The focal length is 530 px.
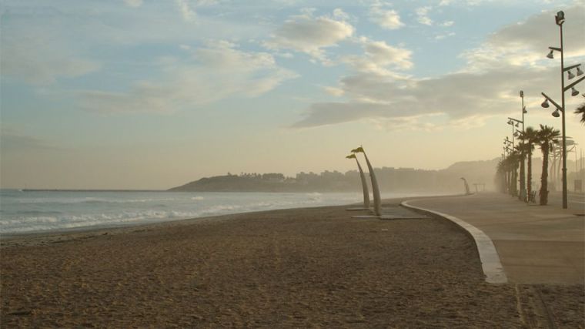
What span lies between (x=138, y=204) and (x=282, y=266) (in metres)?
47.2

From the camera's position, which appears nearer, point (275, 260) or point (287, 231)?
point (275, 260)

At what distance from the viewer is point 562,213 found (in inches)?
795

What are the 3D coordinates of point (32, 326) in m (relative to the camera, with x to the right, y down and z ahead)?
(-2.80, 1.74, 5.74)

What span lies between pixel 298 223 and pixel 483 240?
35.3ft

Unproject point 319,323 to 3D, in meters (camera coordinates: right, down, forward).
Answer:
(0.27, 1.63, 5.47)

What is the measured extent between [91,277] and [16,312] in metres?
2.42

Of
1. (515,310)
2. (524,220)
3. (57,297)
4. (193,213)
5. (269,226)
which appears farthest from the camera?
(193,213)

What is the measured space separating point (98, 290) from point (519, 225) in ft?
35.2

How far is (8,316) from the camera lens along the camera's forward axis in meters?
6.23

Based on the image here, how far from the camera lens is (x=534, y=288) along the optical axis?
666 cm

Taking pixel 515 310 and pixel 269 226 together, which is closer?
pixel 515 310

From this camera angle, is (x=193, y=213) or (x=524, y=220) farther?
(x=193, y=213)

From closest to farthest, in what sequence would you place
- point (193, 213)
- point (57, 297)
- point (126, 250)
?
point (57, 297)
point (126, 250)
point (193, 213)

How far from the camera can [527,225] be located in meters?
13.9

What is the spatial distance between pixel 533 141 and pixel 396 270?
2820 centimetres

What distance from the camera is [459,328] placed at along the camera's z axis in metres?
5.07

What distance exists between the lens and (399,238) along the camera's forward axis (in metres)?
13.1

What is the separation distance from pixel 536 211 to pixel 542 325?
1802 centimetres

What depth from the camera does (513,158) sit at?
170 ft

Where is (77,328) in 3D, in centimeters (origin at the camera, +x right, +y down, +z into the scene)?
(-226, 172, 559)

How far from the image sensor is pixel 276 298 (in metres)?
6.70

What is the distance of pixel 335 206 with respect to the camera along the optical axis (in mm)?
37656
